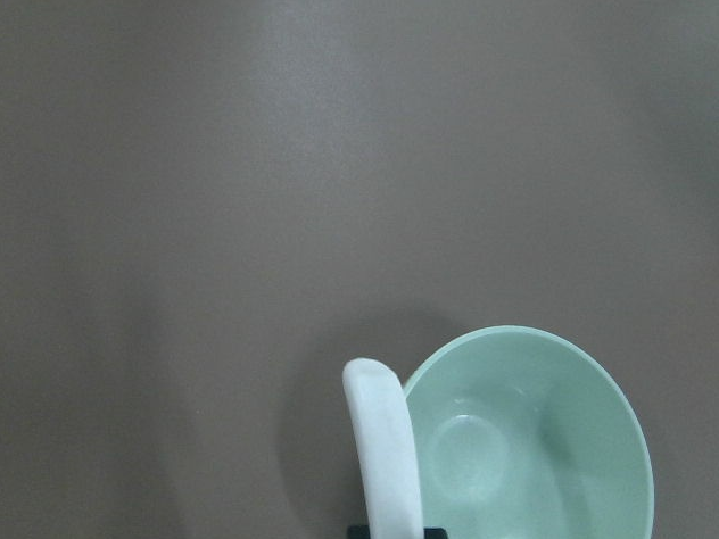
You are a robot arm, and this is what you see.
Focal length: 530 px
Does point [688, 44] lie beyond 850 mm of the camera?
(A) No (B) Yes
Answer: (A)
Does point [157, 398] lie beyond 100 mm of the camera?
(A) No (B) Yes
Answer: (B)
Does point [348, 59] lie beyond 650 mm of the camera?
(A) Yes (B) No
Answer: (B)
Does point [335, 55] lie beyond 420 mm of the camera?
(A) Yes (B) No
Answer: (B)
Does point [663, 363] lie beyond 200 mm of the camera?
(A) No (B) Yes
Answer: (B)
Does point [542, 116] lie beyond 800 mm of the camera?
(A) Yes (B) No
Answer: (B)
